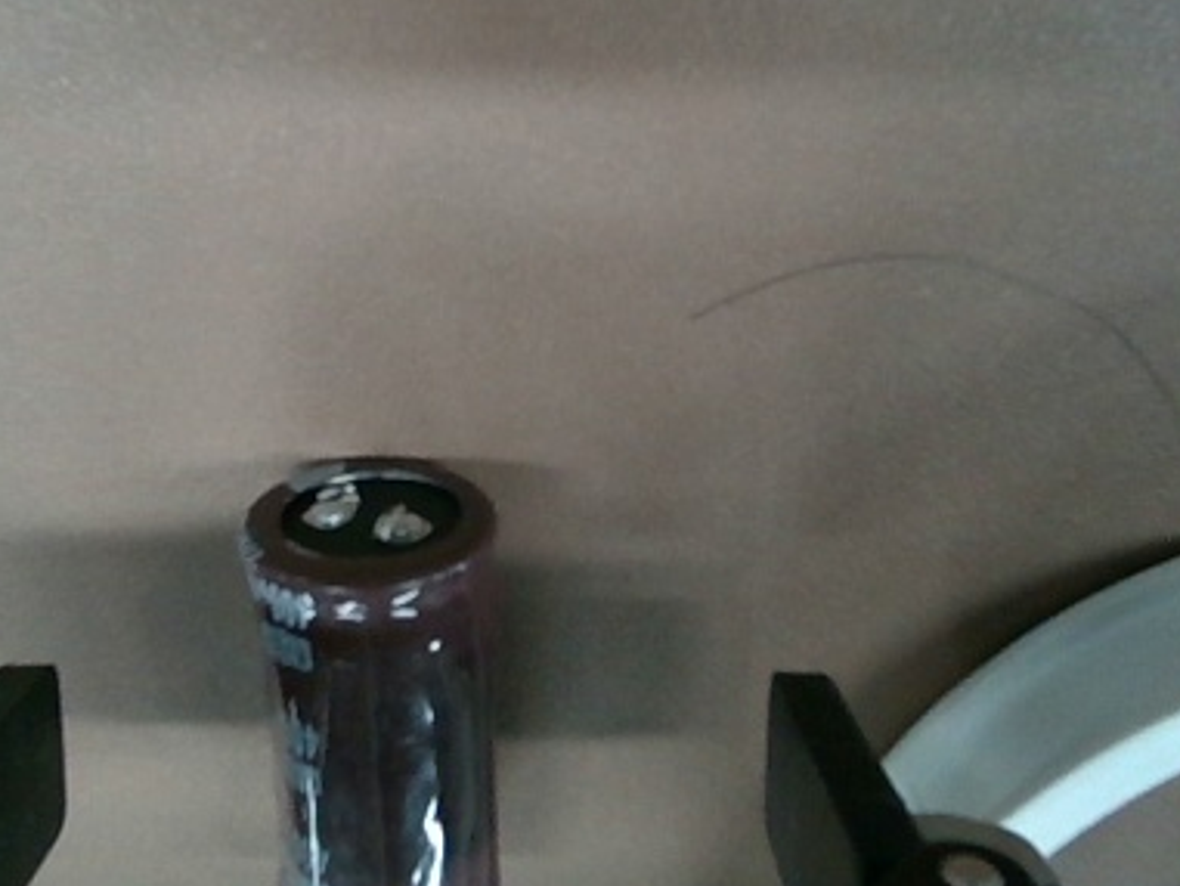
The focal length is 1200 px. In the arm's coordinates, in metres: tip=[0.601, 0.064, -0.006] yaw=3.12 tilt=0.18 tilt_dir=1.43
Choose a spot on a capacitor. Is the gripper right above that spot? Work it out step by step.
Capacitor: at (367, 720)
Spot straight below the gripper: (414, 736)
Offset right in the image ~ -0.002 m
Offset up in the image ~ 0.021 m
Image right, in the arm's axes = (cos(yaw), sin(yaw)) = (cos(3.12), sin(3.12)) = (-1.000, 0.022)
Image up, in the arm's axes = (-sin(yaw), cos(yaw)) = (-0.022, -1.000)
Move = offset right * image right + offset up * image up = -0.002 * (-1.000, 0.022) + 0.021 * (-0.022, -1.000) = (0.002, -0.021) m
New position = tip + move = (0.601, 0.064) + (0.002, -0.021) = (0.603, 0.043) m
Distance to move = sqrt(0.002**2 + (-0.021)**2) = 0.021 m
Lined up (within 0.02 m)? 0.021 >= 0.02, so no
